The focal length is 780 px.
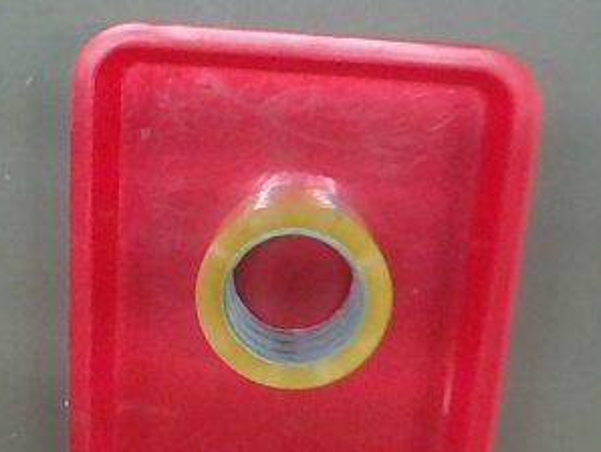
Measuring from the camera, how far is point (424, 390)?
516 millimetres

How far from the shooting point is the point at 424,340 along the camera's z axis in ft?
1.67

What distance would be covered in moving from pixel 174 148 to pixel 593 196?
0.853 feet

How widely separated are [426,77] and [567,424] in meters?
0.25

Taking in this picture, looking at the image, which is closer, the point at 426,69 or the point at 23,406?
the point at 426,69

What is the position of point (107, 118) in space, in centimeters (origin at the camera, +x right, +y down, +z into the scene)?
(-11.3, -6.4, 45.5)

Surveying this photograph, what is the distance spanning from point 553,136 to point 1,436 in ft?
1.34

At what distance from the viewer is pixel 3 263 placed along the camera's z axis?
1.609ft

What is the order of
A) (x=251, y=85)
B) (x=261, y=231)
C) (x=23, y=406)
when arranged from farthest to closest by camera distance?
(x=23, y=406) > (x=251, y=85) > (x=261, y=231)

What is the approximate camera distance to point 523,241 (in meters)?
0.49

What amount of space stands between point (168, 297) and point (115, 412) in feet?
0.29

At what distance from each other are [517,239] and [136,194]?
0.23m

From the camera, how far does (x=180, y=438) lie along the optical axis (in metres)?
0.52

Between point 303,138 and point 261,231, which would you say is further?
point 303,138

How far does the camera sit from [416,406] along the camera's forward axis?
0.52 m

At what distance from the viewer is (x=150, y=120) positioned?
1.534ft

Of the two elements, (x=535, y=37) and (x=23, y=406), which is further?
(x=23, y=406)

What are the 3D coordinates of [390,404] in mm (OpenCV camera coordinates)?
(59, 117, 519)

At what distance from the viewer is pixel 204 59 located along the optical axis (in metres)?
0.45

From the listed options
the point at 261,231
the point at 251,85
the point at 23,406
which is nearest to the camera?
the point at 261,231

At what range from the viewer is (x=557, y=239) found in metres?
0.49

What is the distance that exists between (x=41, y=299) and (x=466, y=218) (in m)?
0.28

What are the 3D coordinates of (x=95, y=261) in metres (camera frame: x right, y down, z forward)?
(-0.123, 0.021, 0.465)
